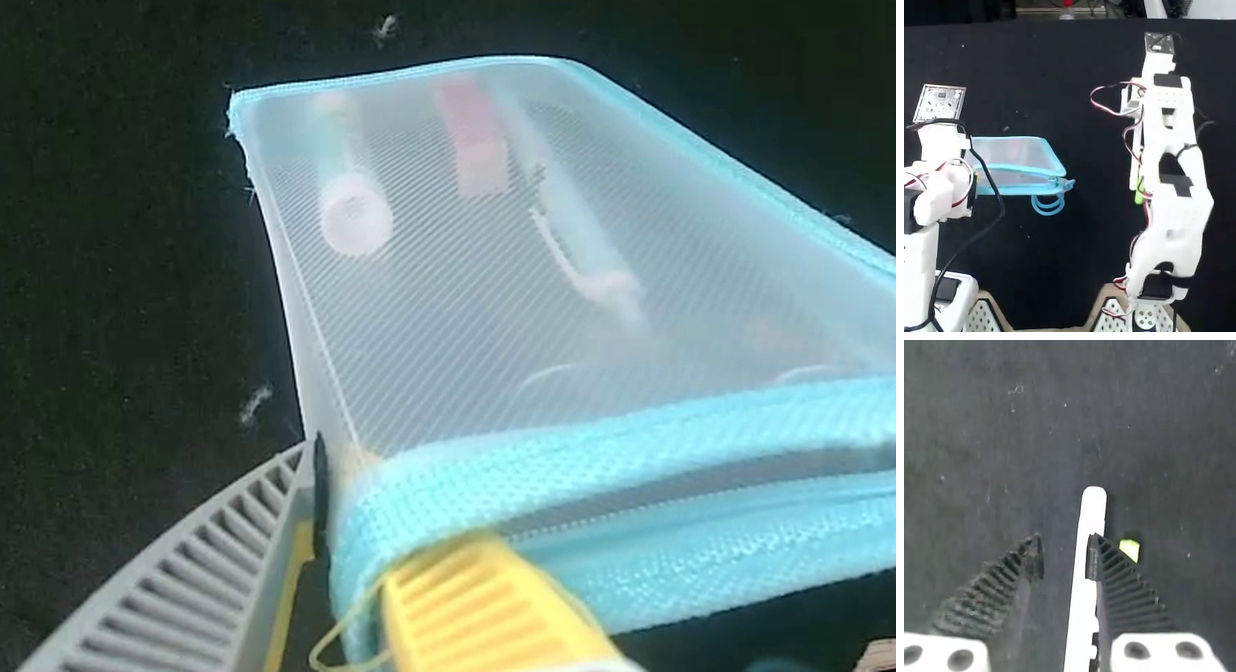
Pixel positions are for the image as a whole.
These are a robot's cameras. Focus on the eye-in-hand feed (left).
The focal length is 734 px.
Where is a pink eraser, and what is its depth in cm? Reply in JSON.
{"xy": [472, 137], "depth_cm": 25.7}
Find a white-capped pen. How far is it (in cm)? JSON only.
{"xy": [351, 203], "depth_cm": 23.1}
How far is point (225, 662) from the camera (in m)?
0.082
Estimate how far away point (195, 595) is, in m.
0.092
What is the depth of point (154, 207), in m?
0.280
